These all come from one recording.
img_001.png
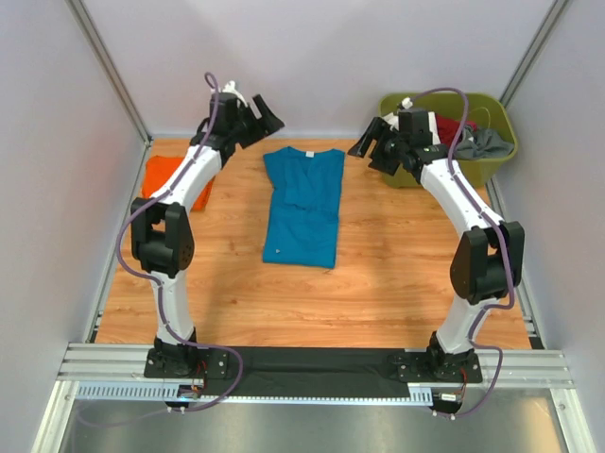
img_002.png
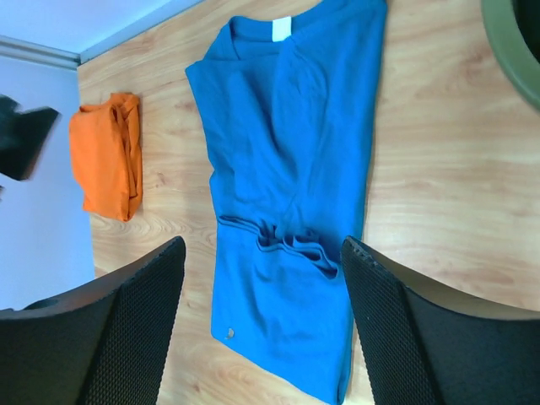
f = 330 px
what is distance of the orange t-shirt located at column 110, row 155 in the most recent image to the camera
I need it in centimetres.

Approx. 56.4 cm.

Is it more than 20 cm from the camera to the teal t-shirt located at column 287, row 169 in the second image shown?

Yes.

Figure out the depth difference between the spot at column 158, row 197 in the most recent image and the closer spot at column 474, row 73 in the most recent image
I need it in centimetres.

Approx. 29.4 cm.

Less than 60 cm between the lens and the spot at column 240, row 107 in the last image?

Yes.

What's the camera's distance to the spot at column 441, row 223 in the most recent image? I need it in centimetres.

Approx. 28.6 cm.

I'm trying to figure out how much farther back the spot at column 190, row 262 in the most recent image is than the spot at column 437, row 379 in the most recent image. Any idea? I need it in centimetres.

Approx. 44.7 cm.

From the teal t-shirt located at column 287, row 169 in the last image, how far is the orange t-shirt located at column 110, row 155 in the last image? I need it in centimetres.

Approx. 35.7 cm.

